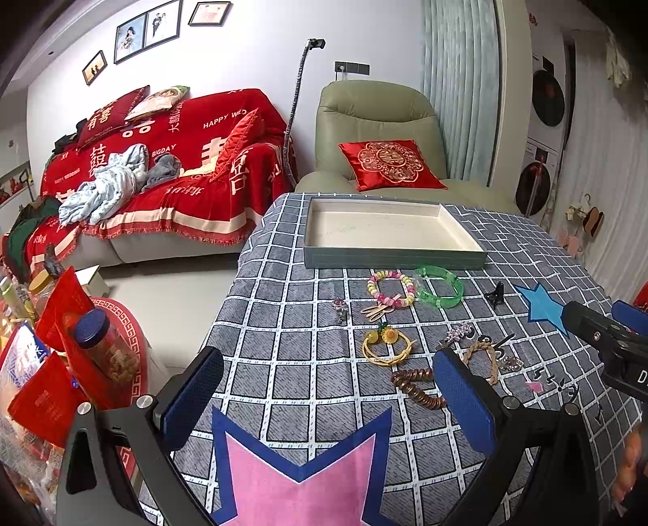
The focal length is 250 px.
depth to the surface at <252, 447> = 6.3 inches.
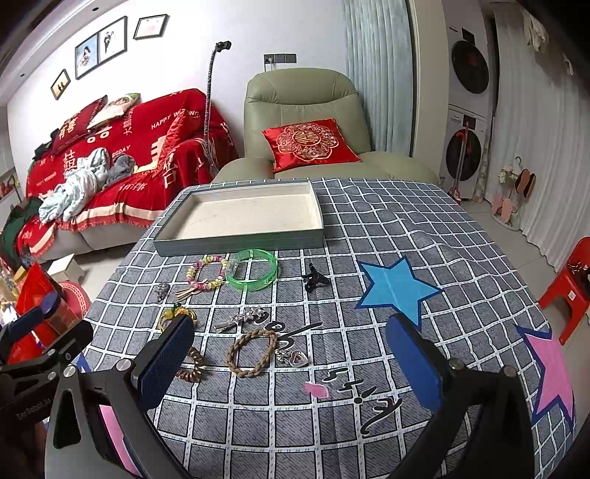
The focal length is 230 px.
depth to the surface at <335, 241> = 14.4 inches.
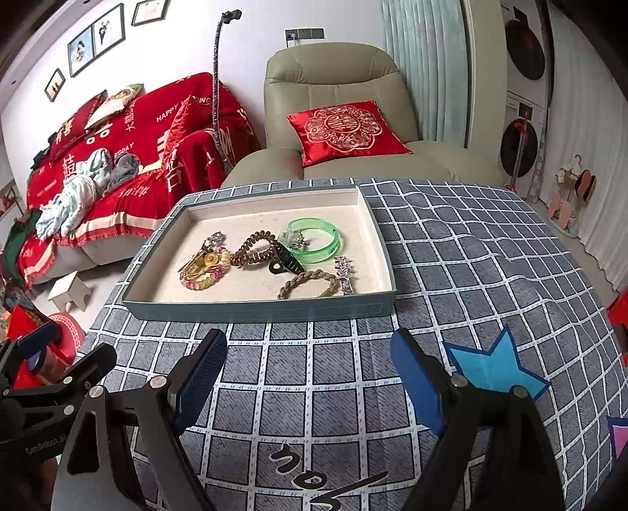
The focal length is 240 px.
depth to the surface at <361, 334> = 8.0 inches.
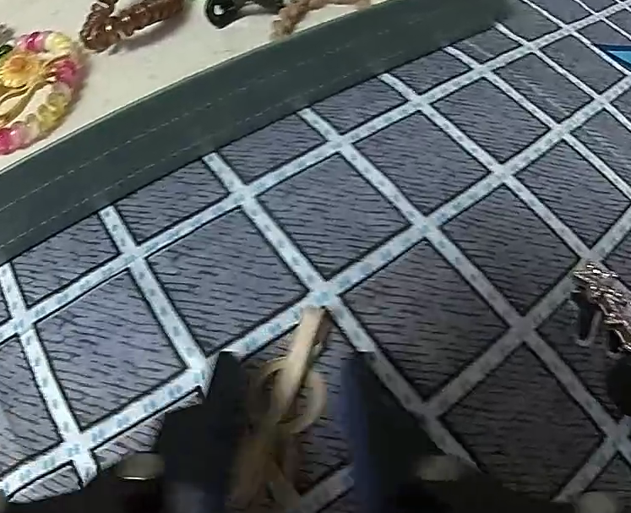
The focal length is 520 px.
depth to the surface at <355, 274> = 5.8 inches.
